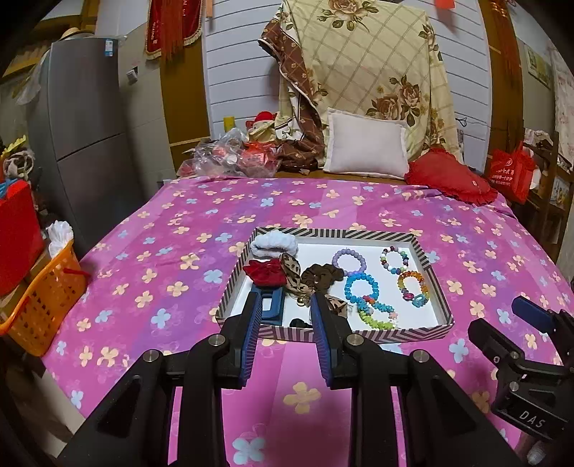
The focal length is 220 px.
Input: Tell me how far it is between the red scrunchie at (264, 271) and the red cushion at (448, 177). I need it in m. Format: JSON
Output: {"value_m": 0.815}
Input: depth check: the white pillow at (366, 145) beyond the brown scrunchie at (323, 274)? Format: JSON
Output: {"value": true}
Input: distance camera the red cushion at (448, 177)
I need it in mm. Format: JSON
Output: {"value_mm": 678}
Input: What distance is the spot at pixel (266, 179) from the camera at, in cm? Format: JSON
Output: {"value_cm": 81.1}
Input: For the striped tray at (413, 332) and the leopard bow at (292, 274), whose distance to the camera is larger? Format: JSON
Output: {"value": "leopard bow"}
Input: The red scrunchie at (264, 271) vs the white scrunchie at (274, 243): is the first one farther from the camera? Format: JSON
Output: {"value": false}
